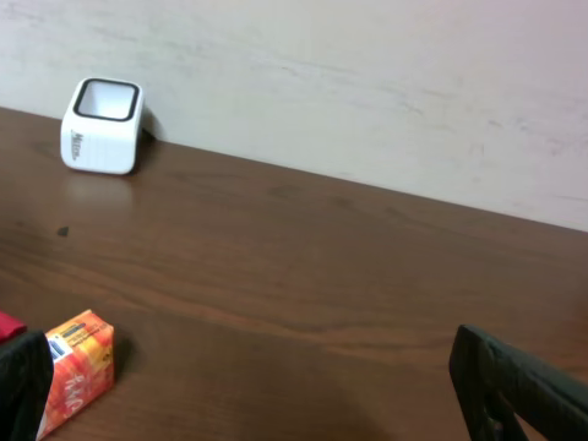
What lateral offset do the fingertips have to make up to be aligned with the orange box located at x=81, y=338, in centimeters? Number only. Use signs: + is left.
9.2

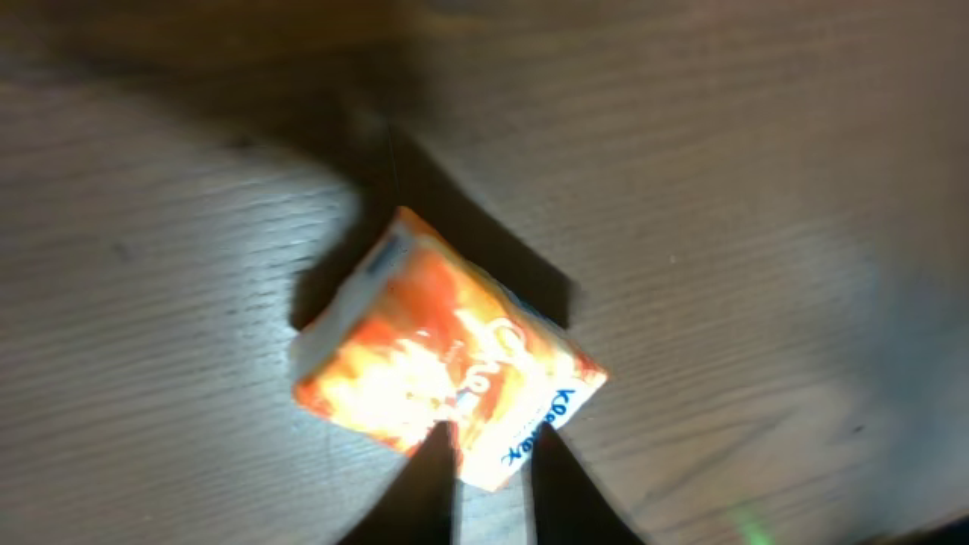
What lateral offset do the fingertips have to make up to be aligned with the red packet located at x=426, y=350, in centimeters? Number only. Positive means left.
1.3

